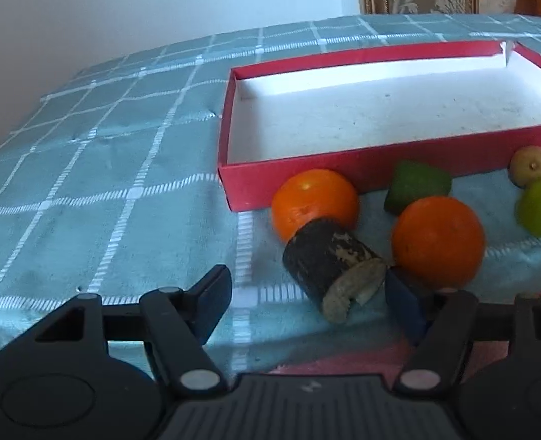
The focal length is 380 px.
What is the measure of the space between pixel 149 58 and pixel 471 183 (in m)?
0.567

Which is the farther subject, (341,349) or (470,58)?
(470,58)

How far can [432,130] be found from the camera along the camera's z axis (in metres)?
0.261

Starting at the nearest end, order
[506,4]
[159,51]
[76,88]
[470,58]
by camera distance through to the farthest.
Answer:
[470,58] → [76,88] → [159,51] → [506,4]

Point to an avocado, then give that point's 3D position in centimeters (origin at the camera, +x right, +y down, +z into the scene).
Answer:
[417, 183], at (7.4, -1.7, 17.8)

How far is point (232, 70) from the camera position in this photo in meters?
0.339

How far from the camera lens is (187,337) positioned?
0.265ft

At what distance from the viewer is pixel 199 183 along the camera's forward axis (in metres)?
0.257

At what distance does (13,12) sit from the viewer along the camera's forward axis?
62.6 cm

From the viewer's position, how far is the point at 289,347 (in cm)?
15.3

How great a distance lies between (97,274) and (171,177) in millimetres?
97

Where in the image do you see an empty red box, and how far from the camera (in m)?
(370, 164), 0.202 m

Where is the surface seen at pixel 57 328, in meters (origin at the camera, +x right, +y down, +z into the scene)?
(-0.055, 0.029, 0.082)

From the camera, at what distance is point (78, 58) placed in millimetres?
751

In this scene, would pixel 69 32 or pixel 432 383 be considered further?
pixel 69 32

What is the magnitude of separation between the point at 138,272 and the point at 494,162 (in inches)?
8.86

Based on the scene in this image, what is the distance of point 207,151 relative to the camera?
11.44 inches

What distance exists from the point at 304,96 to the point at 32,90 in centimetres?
78.0

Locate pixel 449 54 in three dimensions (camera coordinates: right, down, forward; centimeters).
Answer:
(18.8, -17.3, 33.6)
